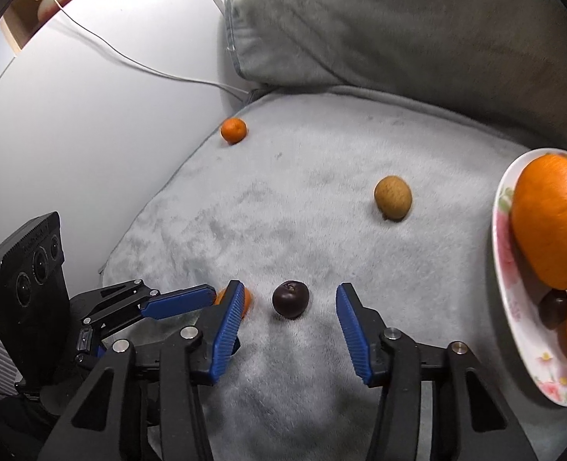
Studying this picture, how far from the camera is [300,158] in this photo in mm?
236

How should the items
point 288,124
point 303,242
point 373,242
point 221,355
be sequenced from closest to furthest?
point 221,355
point 373,242
point 303,242
point 288,124

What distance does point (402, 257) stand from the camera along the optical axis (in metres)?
0.139

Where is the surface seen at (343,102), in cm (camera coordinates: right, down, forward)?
(7.5, -16.2, 26.3)

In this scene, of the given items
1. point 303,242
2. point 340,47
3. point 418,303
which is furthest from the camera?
point 340,47

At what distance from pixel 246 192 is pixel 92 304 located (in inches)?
7.31

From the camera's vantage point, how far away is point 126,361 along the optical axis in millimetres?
57

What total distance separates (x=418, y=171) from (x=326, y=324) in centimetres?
13.7

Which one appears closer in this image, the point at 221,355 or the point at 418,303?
the point at 221,355

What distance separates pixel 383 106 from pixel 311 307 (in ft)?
0.757

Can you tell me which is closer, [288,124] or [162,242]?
[162,242]

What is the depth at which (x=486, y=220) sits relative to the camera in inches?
4.69

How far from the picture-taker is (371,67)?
0.707 feet

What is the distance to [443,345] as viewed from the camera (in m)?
0.099

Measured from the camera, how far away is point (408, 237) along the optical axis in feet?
0.472

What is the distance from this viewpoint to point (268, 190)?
0.231 metres

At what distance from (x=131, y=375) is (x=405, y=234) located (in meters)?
0.167

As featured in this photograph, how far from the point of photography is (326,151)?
0.224 m

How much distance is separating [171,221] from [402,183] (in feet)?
0.852

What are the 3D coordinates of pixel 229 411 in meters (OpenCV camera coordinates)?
(-0.038, 0.124, 0.124)

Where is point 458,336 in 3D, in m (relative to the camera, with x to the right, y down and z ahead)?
(0.099, 0.060, 0.097)

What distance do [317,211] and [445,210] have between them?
101 mm
